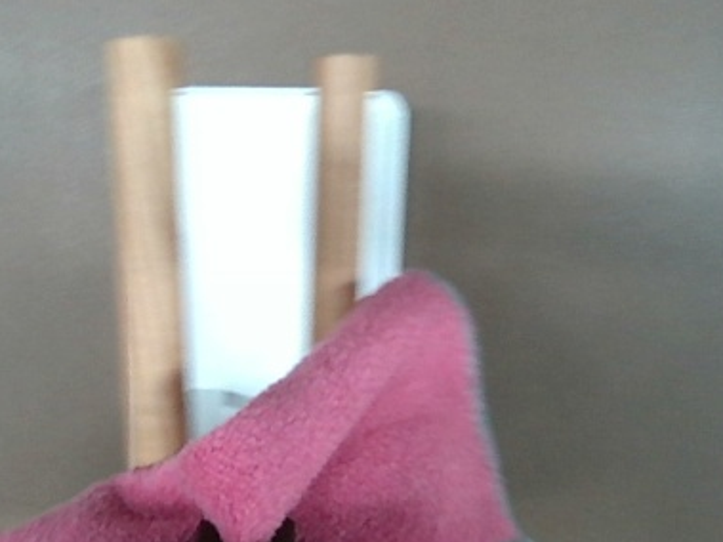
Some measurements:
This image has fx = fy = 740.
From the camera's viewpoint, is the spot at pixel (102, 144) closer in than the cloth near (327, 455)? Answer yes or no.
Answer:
no
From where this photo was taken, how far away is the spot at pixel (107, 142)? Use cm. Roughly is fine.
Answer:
I'd say 28 cm.
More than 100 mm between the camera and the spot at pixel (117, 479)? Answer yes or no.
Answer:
yes
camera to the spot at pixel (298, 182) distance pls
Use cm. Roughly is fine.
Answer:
Close to 27 cm.
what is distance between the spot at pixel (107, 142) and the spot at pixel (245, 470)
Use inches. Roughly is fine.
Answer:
Around 7 in, point to point.
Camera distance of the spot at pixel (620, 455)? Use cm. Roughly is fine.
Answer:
Depth: 32 cm.
